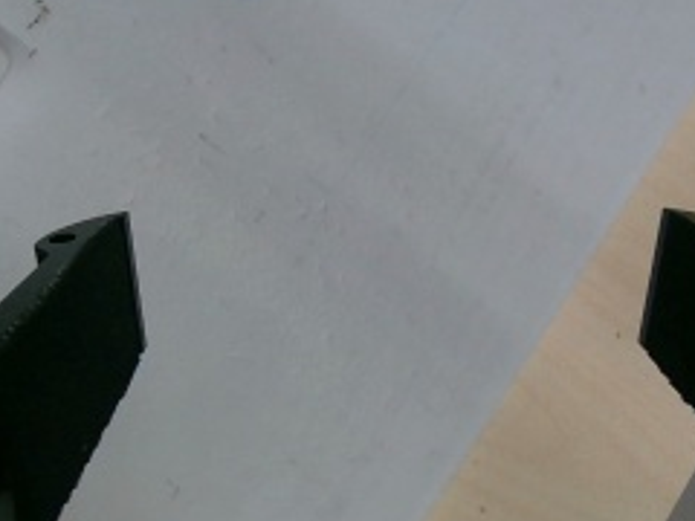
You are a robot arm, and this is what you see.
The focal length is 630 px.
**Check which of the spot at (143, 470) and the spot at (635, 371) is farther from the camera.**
the spot at (635, 371)

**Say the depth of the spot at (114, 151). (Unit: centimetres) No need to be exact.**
28 cm

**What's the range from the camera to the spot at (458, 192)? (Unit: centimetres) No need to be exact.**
30 cm

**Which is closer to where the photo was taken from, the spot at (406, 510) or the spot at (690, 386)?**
the spot at (690, 386)

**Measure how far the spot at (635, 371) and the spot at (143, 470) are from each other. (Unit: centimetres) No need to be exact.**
25 cm

